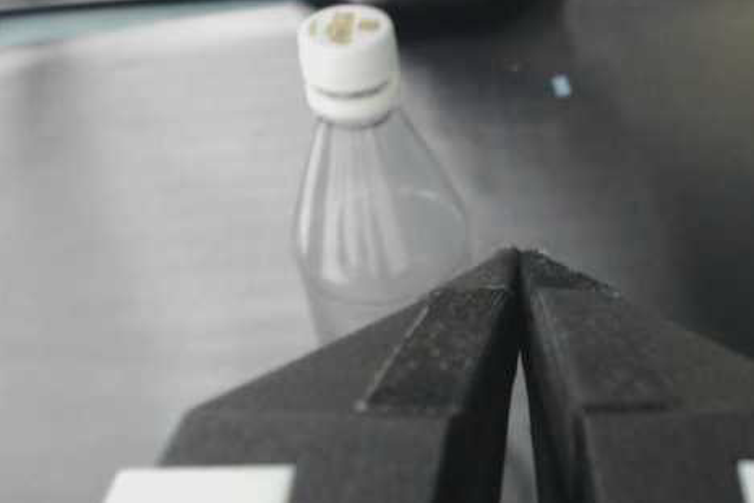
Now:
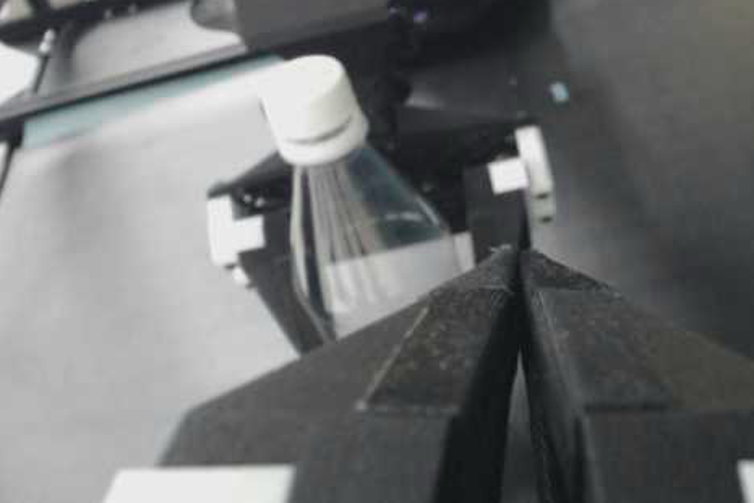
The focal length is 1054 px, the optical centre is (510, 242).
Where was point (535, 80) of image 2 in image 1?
[539, 70]
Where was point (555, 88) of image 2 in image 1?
[558, 81]
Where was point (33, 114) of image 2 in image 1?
[6, 14]
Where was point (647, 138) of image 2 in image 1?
[646, 149]
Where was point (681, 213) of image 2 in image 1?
[672, 230]
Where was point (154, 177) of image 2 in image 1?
[127, 102]
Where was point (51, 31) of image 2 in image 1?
out of view
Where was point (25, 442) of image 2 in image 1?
out of view
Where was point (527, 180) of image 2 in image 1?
moved
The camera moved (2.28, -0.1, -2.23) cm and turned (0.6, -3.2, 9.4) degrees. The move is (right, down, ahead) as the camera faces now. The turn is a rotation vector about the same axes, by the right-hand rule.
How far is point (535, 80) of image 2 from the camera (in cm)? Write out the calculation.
Same point in image 1: (539, 70)
Lens distortion: small
With the camera's turn undone = (539, 70) rotated by (-0.6, 3.2, -9.4) degrees = (570, 74)
Shift in x = 570 - 535 = 35 px
Pixels from centre = 570 - 510 = 60 px
Depth = (focal length × move right - pixels from centre × move ahead) / shift = (1054 × 2.28 - 60 × (-2.23)) / 35 = (2403.12 - (-133.8)) / 35 = 2536.92 / 35 = 72.5 cm
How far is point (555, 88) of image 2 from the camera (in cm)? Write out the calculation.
Same point in image 1: (558, 81)
Lens distortion: small
With the camera's turn undone = (558, 81) rotated by (-0.6, 3.2, -9.4) degrees = (591, 81)
Shift in x = 591 - 555 = 36 px
Pixels from centre = 591 - 510 = 81 px
Depth = (focal length × move right - pixels from centre × move ahead) / shift = (1054 × 2.28 - 81 × (-2.23)) / 36 = (2403.12 - (-180.63)) / 36 = 2583.75 / 36 = 71.8 cm
